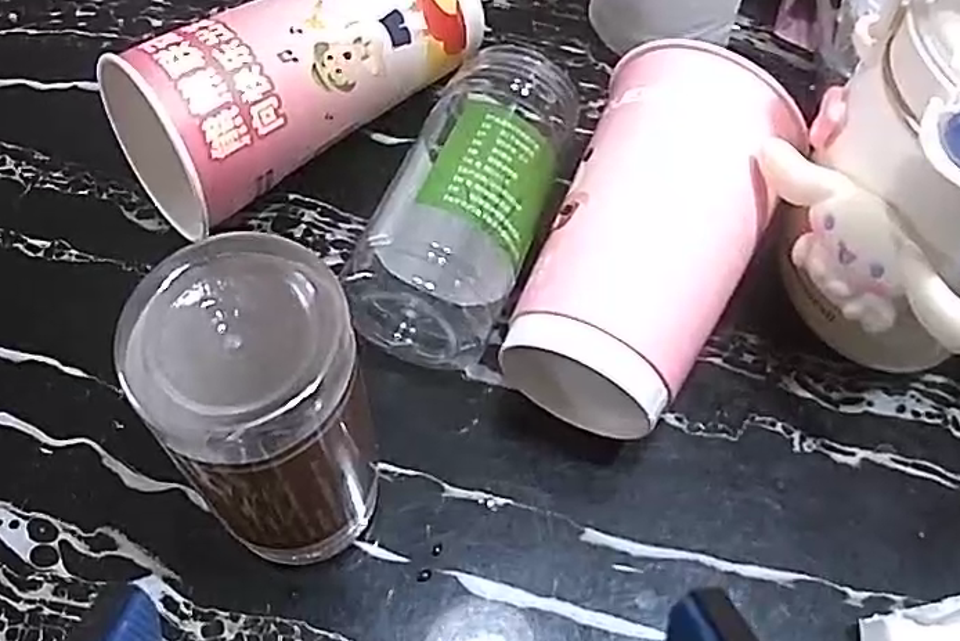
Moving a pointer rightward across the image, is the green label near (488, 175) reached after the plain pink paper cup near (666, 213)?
no

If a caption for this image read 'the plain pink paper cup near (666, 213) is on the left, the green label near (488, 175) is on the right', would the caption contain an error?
yes

